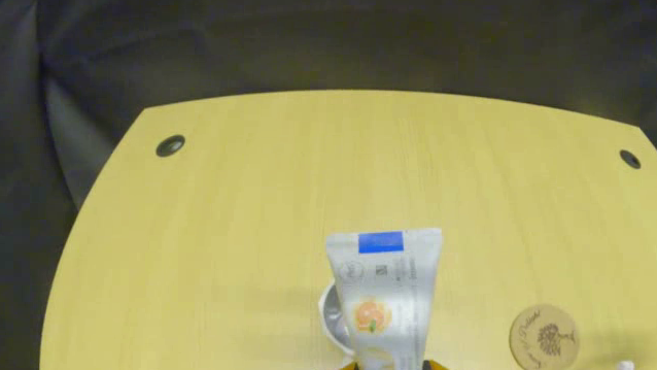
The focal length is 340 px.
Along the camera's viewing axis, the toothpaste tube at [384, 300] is 9.7 centimeters out.
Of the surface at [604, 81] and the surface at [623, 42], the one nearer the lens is the surface at [623, 42].
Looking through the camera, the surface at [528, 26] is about 41.5 centimeters away.
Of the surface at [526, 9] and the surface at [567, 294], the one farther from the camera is the surface at [526, 9].
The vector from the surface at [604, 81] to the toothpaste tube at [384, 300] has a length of 69.3 centimeters.
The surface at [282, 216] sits 40.8 centimeters from the camera.
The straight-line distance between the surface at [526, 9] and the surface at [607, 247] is 44.7 centimeters.
